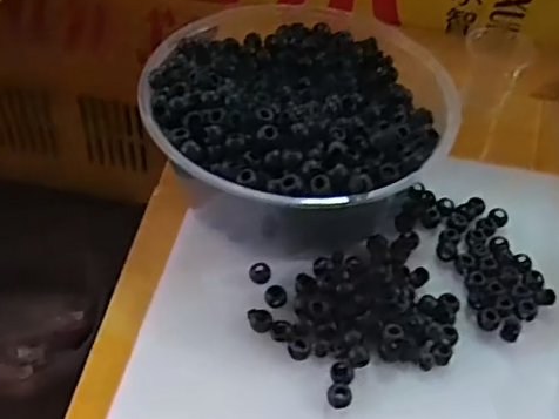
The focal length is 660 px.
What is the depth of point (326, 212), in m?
0.503
